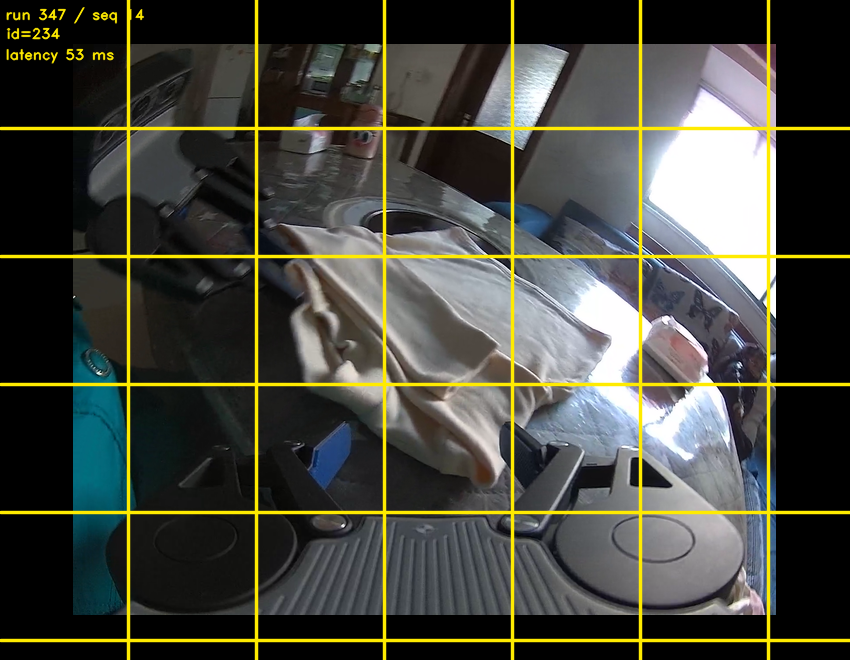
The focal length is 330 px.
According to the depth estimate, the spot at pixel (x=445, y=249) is 41.9 centimetres from the camera.
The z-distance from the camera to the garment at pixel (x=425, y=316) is 26.3 centimetres.
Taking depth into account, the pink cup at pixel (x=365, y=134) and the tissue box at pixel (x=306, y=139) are 16.7 centimetres apart.
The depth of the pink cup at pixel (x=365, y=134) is 68.8 centimetres.
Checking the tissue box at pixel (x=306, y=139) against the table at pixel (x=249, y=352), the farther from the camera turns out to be the tissue box.
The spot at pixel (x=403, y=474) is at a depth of 17.0 centimetres.
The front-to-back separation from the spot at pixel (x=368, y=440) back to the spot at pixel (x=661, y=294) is 129.9 centimetres.
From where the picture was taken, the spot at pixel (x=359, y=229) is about 32.3 centimetres away.
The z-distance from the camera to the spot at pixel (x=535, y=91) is 184.3 centimetres.
